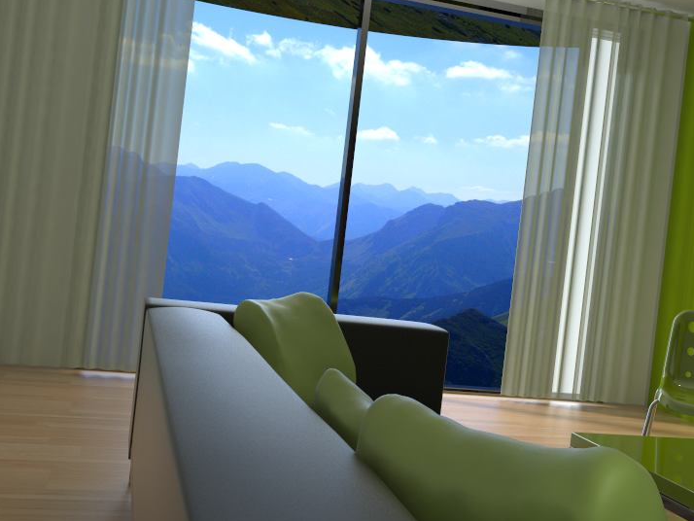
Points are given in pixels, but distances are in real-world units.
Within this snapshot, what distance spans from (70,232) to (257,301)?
8.14 feet

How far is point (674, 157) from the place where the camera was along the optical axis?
5.73 m

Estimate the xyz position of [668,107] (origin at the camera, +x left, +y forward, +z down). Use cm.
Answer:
(-210, 556, -100)

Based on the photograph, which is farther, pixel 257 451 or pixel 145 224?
pixel 145 224

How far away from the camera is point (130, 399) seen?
13.9 feet

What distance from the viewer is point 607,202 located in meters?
5.49

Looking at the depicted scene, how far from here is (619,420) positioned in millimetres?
5103

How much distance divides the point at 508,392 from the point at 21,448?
3113 millimetres

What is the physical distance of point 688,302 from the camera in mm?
5456

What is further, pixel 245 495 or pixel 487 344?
pixel 487 344

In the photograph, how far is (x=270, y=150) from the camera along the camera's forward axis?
37.1 feet

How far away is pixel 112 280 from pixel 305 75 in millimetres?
7096

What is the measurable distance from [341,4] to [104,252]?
297 inches

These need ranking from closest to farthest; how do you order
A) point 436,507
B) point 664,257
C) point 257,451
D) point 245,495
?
point 245,495
point 436,507
point 257,451
point 664,257

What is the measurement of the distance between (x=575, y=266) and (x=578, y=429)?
1.18 metres

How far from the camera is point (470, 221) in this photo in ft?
37.5

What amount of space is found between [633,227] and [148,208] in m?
3.06

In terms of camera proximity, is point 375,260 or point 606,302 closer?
point 606,302

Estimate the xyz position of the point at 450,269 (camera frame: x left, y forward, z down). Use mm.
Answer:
(-1381, 11463, 122)

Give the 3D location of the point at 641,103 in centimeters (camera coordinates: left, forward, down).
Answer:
(-190, 550, -101)

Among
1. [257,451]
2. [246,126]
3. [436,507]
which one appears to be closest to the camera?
[436,507]

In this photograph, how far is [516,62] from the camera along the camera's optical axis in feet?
37.0

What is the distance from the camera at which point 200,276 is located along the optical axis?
36.5 ft
